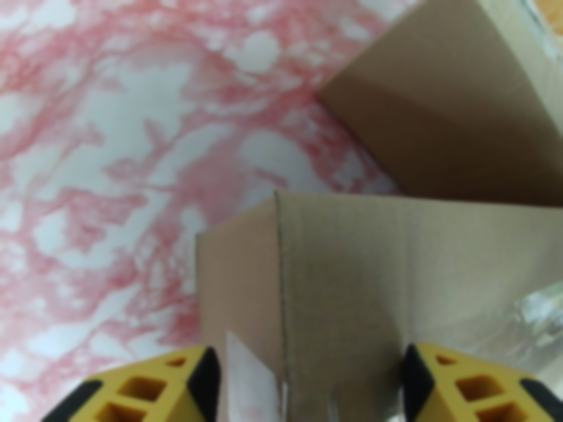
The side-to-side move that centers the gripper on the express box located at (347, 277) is 16 millimetres right.
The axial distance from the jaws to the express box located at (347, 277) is 7 millimetres.
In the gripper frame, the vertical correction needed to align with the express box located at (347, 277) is 23 millimetres up.
